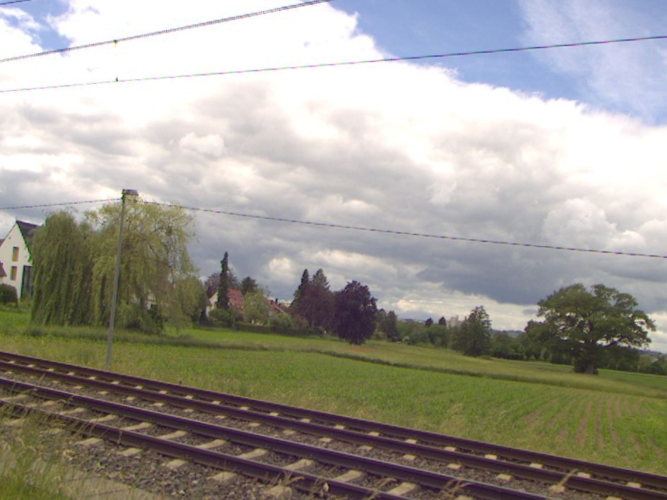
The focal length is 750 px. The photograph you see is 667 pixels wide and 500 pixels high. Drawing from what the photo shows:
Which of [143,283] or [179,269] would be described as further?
[179,269]

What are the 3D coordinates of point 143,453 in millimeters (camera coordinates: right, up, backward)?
(-2096, -2149, -8018)

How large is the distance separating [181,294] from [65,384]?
60247 millimetres

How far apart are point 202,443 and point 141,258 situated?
5857cm

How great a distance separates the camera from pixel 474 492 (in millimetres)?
7814

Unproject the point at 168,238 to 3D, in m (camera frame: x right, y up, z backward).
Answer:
(-15.76, 1.00, -71.91)

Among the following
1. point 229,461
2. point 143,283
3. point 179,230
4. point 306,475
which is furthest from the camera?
point 179,230

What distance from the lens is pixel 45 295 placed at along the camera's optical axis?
220 ft

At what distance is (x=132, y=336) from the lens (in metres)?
59.0

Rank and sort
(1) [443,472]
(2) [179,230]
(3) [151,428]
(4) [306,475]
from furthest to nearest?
1. (2) [179,230]
2. (3) [151,428]
3. (1) [443,472]
4. (4) [306,475]

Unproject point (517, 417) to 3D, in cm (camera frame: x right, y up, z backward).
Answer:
(973, -856, -3951)

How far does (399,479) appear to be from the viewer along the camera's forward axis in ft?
27.1

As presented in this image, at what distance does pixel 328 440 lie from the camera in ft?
34.5

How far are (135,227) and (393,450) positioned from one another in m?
61.3

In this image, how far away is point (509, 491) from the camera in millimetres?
8426

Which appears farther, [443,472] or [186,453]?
[443,472]

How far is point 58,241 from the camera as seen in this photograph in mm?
68130

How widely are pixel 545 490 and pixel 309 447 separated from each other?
2999 millimetres

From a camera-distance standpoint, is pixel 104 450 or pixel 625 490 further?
pixel 625 490

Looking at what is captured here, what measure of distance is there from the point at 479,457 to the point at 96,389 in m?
6.86

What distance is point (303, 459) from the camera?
9013 mm

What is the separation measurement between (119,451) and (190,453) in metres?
0.84

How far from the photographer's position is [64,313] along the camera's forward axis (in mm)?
66624
